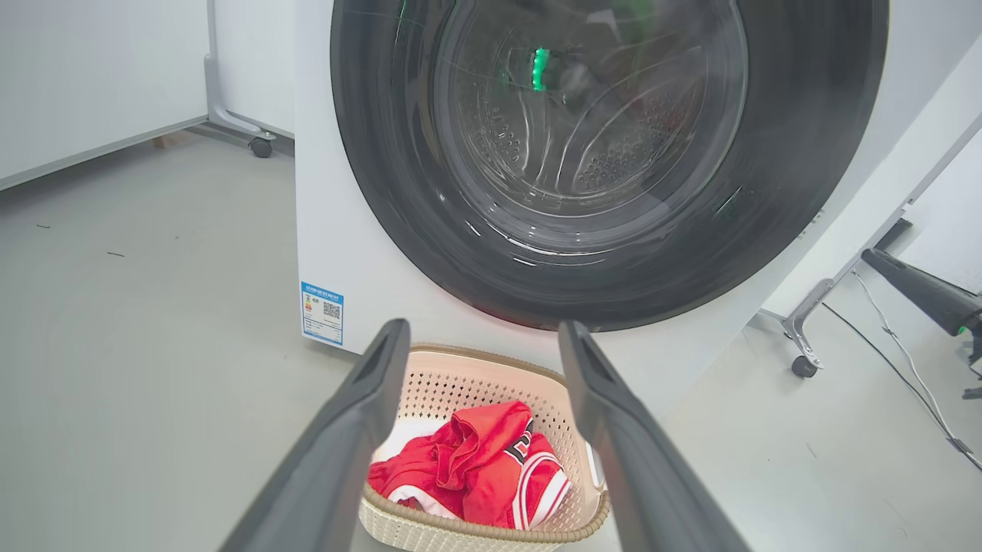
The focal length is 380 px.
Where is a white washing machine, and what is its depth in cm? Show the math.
Location: (574, 156)
Endpoints: (298, 207), (841, 207)
Size in the image = 841 − 298 = 543 px
True size ≈ 60.3 cm
Depth = focal length × true size / size in the image = 380 × 60.3 / 543 = 42.2 cm
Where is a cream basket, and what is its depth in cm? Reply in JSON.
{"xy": [458, 378], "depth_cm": 52.6}
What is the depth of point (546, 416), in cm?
54.9
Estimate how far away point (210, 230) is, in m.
0.770
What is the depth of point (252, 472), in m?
0.446
